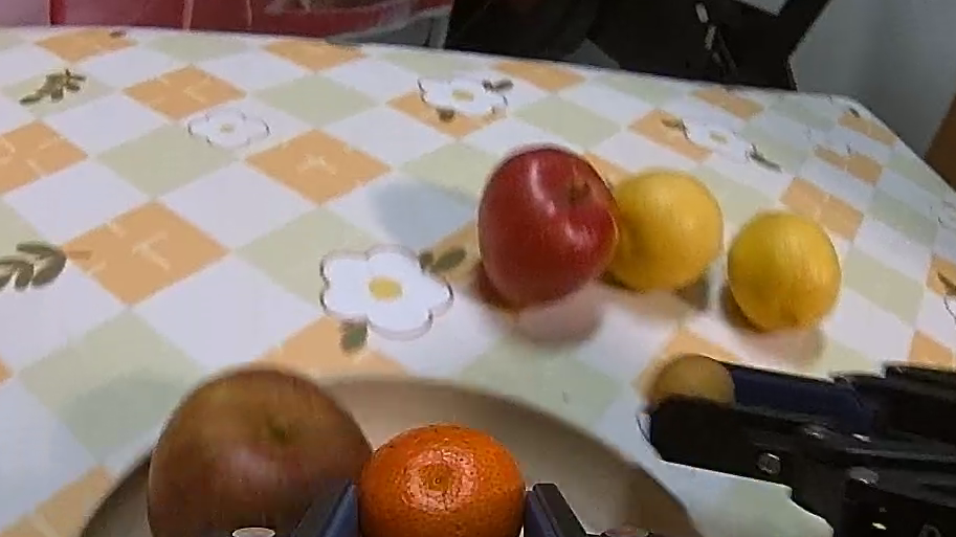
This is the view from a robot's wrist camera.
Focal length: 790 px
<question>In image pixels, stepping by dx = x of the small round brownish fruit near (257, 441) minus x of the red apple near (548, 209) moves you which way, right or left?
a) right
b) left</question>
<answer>b</answer>
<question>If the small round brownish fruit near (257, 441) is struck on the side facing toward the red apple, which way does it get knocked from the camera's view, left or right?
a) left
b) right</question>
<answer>a</answer>
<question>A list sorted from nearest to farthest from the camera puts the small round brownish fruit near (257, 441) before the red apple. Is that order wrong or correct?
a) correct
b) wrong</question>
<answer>a</answer>
